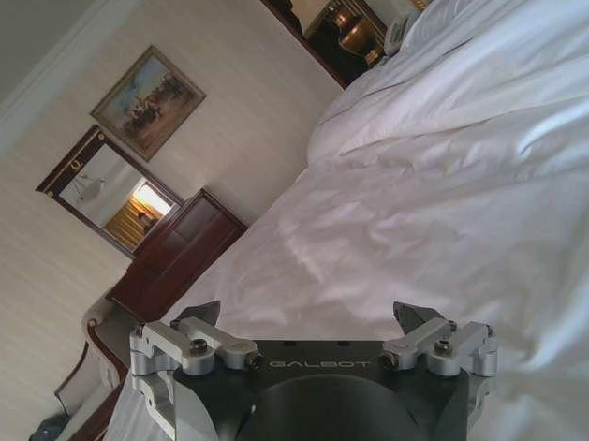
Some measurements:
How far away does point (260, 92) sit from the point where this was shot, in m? 3.358 m
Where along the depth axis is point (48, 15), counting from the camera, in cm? 261.4 cm
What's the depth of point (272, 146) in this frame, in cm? 343.8 cm
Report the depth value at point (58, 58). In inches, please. 117.1 in
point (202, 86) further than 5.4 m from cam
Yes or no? No
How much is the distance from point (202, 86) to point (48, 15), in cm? 118.5 cm
